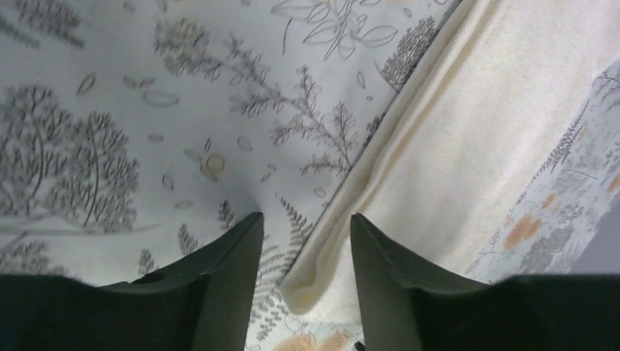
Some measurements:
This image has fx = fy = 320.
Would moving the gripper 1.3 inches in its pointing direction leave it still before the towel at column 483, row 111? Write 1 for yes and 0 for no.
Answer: 1
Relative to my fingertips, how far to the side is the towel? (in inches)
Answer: Right: 4.2 inches.
